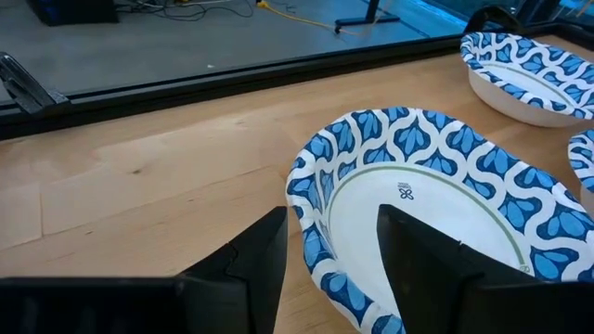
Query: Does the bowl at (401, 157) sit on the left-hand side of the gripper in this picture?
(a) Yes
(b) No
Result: (b) No
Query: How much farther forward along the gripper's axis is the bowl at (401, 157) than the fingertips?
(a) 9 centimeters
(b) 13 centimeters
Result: (b) 13 centimeters
